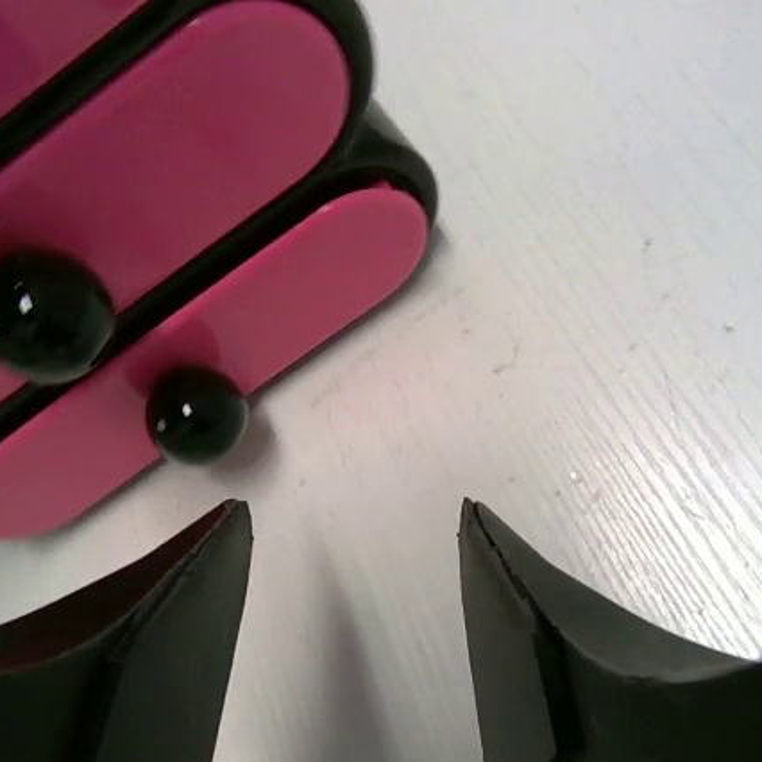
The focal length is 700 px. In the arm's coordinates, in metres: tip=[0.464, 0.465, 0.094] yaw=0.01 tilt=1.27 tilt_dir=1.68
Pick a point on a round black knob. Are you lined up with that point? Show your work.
Round black knob: pixel (43, 308)
Where the gripper would land, going straight down: (431, 572)
Offset right in the image ≈ -0.061 m
Offset up in the image ≈ 0.043 m
Image right, in the arm's axes = (cos(yaw), sin(yaw)) = (cos(0.01), sin(0.01)) = (1.000, 0.010)
Image up, in the arm's axes = (-sin(yaw), cos(yaw)) = (-0.010, 1.000)
Move = offset right × image right + offset up × image up = -0.061 × (1.000, 0.010) + 0.043 × (-0.010, 1.000) = (-0.061, 0.042) m
New position = tip + move = (0.464, 0.465) + (-0.061, 0.042) = (0.403, 0.507) m
Distance to move = √((-0.061)² + 0.042²) = 0.074 m
Lined up (within 0.02 m)? 0.074 ≥ 0.02, so no
